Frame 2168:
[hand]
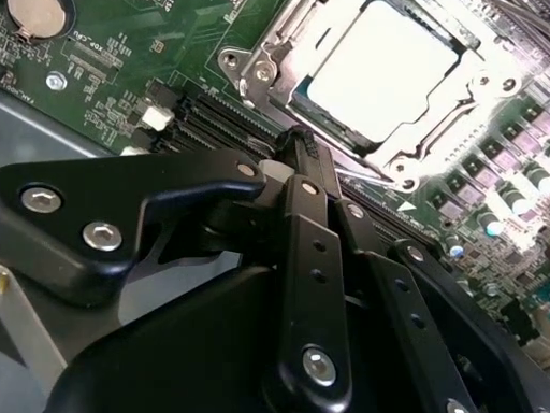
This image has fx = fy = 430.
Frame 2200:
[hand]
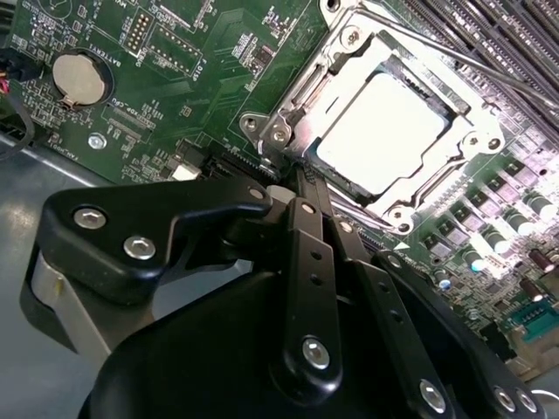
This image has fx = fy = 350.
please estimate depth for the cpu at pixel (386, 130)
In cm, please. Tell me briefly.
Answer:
14.5 cm, roughly.
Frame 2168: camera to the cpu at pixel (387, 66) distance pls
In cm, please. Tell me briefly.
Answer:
About 15.5 cm.
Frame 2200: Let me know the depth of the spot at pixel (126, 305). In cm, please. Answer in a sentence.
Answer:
The camera is 7.3 cm from the spot at pixel (126, 305).
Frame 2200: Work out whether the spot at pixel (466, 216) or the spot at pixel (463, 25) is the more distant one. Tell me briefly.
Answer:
Farther: the spot at pixel (466, 216)
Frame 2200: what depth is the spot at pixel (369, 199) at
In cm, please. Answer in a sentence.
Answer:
It's 16.6 cm away.
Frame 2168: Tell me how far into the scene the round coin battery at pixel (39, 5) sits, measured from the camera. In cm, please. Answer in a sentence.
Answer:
The depth is 14.6 cm.
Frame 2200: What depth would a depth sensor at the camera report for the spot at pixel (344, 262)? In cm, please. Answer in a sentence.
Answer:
It's 10.7 cm away.
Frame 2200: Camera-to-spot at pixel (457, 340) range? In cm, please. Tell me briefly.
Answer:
Looks like 9.4 cm.
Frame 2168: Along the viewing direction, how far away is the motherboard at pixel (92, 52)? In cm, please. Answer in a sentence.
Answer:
The motherboard at pixel (92, 52) sits about 16.0 cm away.
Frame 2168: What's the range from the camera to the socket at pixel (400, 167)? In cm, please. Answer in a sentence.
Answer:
The camera is 18.2 cm from the socket at pixel (400, 167).
